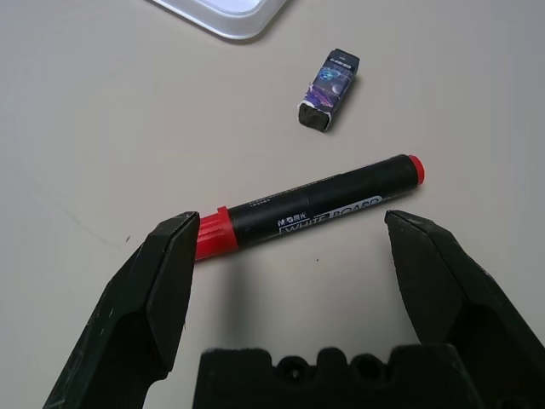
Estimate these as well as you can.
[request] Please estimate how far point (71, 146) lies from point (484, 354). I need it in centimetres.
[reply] approx. 18.2 centimetres
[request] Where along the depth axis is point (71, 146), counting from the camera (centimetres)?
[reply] approx. 16.5 centimetres
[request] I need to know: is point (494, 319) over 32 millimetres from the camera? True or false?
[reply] true
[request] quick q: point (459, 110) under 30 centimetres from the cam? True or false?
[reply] true
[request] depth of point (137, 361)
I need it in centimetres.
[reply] approx. 7.7 centimetres
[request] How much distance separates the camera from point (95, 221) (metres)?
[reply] approx. 0.154 metres
